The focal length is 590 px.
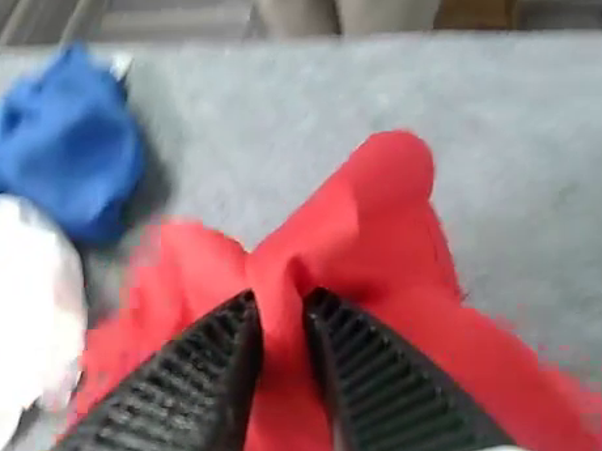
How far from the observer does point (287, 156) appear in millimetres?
405

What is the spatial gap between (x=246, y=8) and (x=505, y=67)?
4.371 feet

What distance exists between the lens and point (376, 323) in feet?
0.385

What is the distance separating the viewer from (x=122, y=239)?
0.435m

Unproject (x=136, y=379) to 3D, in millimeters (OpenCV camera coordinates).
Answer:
(-27, 25, 101)

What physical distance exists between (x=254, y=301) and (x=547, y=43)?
304 mm

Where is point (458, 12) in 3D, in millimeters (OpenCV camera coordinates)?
(329, -445, 1213)

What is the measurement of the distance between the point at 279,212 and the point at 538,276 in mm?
164

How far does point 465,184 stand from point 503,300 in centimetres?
7.1

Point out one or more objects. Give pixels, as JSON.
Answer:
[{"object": "red shirt", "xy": [381, 230]}]

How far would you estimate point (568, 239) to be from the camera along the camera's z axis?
12.40 inches

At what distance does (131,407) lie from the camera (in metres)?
0.095

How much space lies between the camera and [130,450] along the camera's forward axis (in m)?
0.086

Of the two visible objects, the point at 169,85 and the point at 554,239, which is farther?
the point at 169,85

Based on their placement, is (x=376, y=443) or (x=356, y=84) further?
(x=356, y=84)

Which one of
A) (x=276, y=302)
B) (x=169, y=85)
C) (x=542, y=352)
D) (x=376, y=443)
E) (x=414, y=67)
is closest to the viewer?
(x=376, y=443)

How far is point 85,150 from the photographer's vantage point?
40.6 centimetres

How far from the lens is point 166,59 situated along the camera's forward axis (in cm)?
48.4
